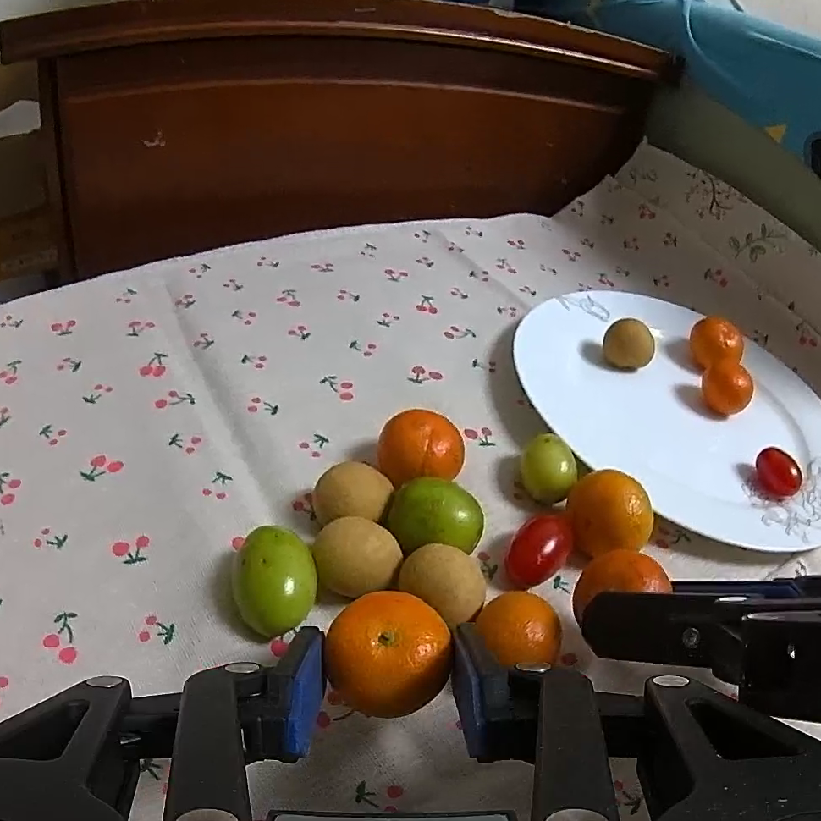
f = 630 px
width across the orange at column 389, row 650 (cm): 2.9
depth reading for the wooden headboard at column 201, row 119 (cm): 34.2
the white plate at column 643, row 425 observed depth (cm): 29.4
